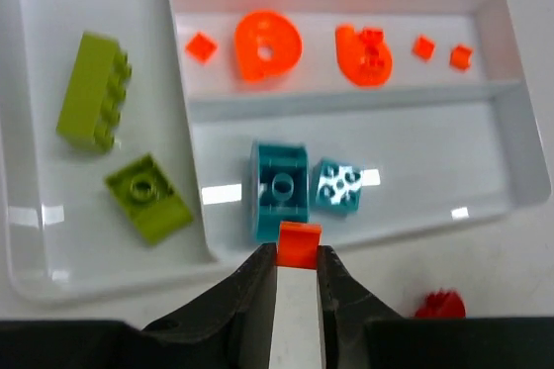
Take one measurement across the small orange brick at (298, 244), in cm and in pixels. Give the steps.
Real span ~ 1.8 cm
Edges: (295, 267), (301, 223)
Apparent span = sqrt((301 - 295)**2 + (267 - 223)**2) = 44 px
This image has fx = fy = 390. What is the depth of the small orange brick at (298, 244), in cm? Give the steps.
Distance = focal length * real span / apparent span = 390 * 1.8 / 44 = 16.0 cm
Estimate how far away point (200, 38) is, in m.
0.27
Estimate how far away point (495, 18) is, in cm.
32.5
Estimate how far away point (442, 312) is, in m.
0.27
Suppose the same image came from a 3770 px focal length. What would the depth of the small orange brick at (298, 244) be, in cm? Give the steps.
Distance = focal length * real span / apparent span = 3770 * 1.8 / 44 = 154.2 cm
